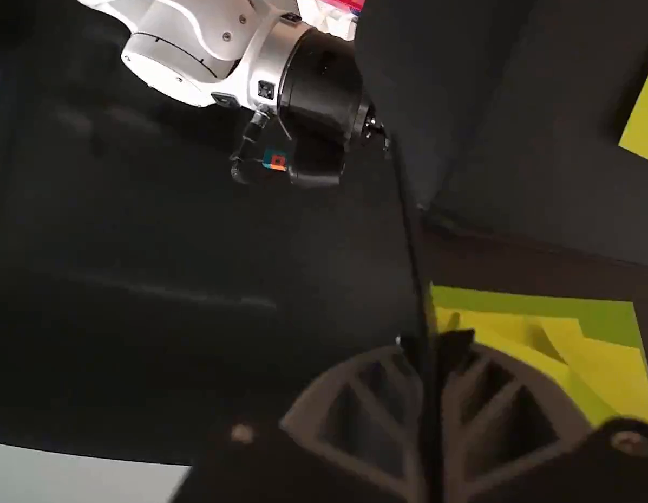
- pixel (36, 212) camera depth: 1.1 meters.
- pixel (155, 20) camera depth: 0.4 meters.
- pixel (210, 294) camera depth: 1.2 meters.
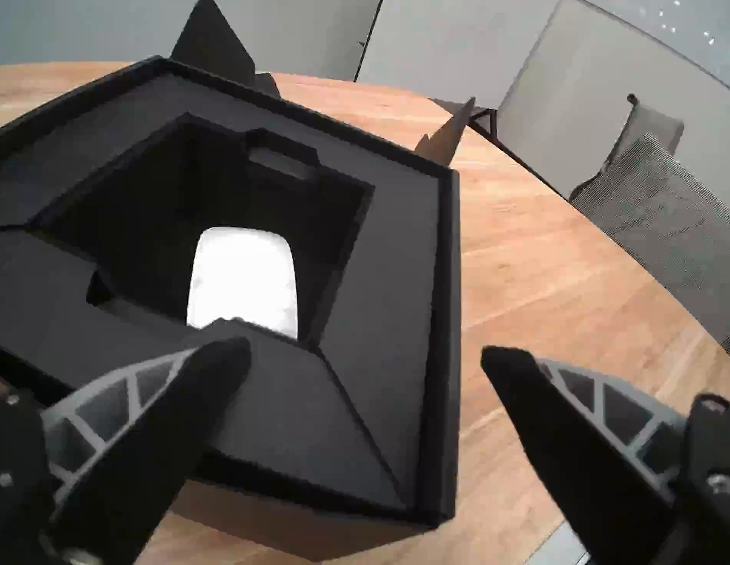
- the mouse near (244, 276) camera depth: 0.2 meters.
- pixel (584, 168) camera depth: 2.2 meters.
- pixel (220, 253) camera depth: 0.2 meters.
